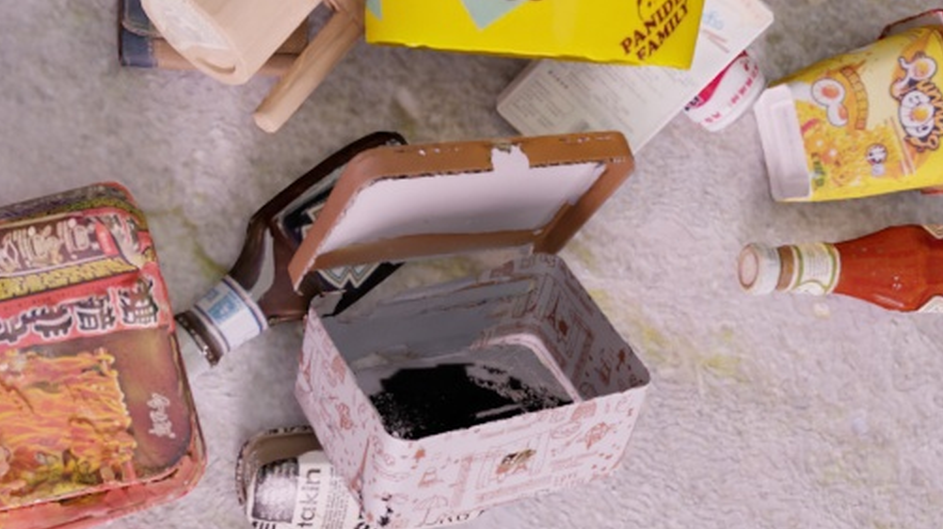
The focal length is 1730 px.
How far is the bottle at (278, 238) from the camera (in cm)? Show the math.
Edges: (176, 315), (405, 144)
Actual size ≈ 17.2 cm
Apparent size = √((405 − 176)² + (315 − 144)²) = 286 px
Distance = focal length × actual size ÷ apparent size = 1730 × 17.2 ÷ 286 = 104.0 cm
